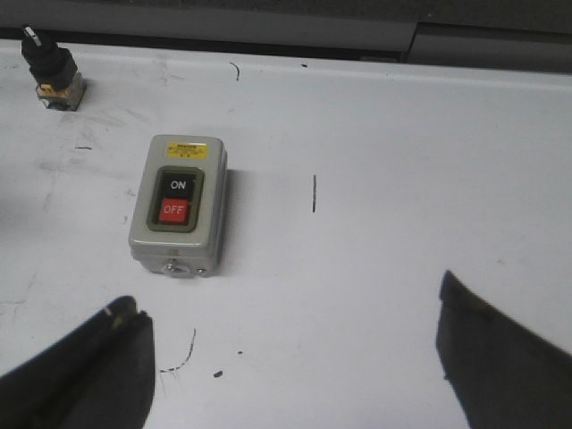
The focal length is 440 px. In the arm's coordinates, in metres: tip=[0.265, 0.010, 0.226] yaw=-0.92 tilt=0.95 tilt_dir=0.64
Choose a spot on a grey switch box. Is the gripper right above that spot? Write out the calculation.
Grey switch box: at (177, 206)
Spot straight below the gripper: below the image
Gap right in the image ≈ -0.076 m
Gap up in the image ≈ 0.132 m
Image right, in the arm's axes = (cos(yaw), sin(yaw)) = (cos(-0.92), sin(-0.92)) = (0.606, -0.796)
Image up, in the arm's axes = (-sin(yaw), cos(yaw)) = (0.796, 0.606)
Move = gap right · image right + gap up · image up = -0.076 · (0.606, -0.796) + 0.132 · (0.796, 0.606) = (0.059, 0.140) m
Goal = tip + move = (0.265, 0.010) + (0.059, 0.140) = (0.324, 0.150) m
Length of the move = √(0.059² + 0.140²) = 0.152 m
Lined up (within 0.02 m)? 0.152 ≥ 0.02, so no
